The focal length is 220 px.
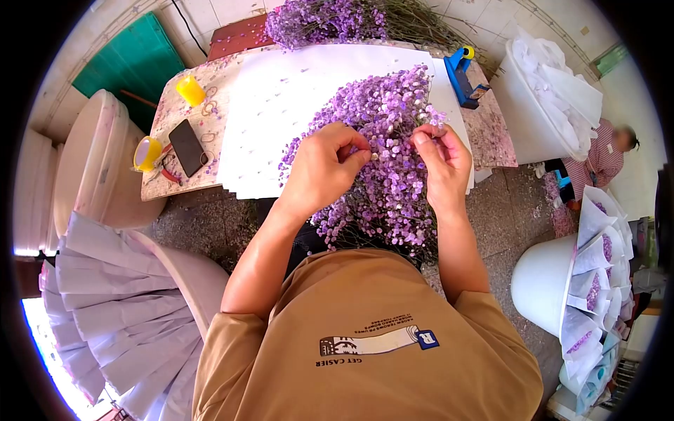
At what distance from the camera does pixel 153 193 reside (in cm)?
44.9

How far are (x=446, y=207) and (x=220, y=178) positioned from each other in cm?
48.6

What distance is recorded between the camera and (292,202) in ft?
0.792

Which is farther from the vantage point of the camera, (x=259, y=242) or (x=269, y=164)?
(x=269, y=164)

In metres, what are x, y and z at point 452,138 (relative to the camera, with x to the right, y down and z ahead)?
(0.139, -0.104, 0.240)

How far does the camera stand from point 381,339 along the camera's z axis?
0.733ft

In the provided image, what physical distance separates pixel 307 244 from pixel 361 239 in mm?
105

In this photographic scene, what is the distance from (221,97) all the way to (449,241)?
67.5 centimetres

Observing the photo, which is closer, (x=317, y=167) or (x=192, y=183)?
(x=317, y=167)

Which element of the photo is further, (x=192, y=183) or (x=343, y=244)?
(x=192, y=183)

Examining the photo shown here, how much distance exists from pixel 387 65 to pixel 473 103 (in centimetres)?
29.0

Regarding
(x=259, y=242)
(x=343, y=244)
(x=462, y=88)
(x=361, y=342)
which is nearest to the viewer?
(x=361, y=342)

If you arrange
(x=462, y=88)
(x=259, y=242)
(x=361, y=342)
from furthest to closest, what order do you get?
(x=462, y=88)
(x=259, y=242)
(x=361, y=342)

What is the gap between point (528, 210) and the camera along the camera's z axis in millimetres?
1305

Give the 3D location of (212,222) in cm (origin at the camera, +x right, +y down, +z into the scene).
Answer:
(-74.1, 1.8, 105.6)

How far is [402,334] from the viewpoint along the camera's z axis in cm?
22.6

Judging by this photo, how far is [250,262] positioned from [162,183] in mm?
465

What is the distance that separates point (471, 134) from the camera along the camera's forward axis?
0.526 meters

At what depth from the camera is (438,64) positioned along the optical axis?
21.07 inches

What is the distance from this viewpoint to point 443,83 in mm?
536

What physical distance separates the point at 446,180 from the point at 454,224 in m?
0.075

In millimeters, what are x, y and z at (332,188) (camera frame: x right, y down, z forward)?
(-14, -34, 238)

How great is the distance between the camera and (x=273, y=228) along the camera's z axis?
251mm
